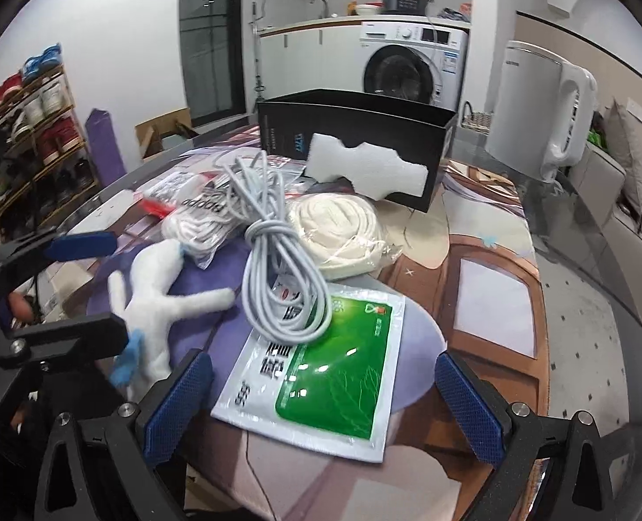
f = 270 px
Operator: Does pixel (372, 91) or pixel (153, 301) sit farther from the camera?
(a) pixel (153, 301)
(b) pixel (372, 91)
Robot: (b)
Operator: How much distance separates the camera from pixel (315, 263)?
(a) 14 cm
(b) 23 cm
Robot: (a)
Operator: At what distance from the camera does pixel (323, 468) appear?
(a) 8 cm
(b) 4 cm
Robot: (a)
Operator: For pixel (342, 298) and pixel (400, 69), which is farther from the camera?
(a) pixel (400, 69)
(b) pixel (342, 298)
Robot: (a)
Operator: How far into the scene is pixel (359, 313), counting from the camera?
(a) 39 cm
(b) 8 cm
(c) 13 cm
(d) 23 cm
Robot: (c)
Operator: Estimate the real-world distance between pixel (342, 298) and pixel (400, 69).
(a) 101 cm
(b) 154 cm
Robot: (b)
